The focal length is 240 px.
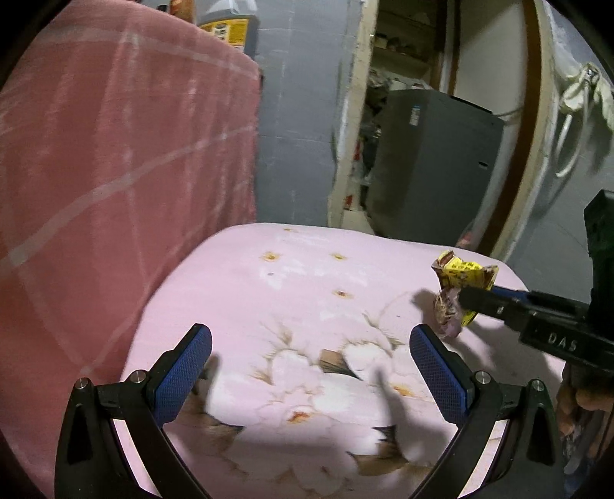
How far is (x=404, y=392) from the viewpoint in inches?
4.98

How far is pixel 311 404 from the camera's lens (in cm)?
11.4

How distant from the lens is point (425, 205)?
100.3 centimetres

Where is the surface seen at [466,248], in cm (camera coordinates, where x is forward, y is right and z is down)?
(102.0, 81.8, -5.5)

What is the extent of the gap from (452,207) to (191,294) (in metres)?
1.195

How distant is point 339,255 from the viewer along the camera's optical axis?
9.43 inches

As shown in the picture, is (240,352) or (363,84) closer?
(240,352)

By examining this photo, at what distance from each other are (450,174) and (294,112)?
805 mm

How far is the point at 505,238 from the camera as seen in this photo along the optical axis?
68.9 centimetres

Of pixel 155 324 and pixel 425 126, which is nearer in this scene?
pixel 155 324

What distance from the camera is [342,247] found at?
0.253 meters

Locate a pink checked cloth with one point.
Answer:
(115, 153)

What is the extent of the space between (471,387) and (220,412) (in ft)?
0.394

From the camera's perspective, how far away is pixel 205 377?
0.118 metres

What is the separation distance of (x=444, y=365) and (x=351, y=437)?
68 millimetres

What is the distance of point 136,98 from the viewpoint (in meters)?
0.103

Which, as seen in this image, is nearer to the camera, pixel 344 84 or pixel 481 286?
pixel 481 286

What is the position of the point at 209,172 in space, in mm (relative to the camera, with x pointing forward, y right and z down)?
(277, -131, -113)
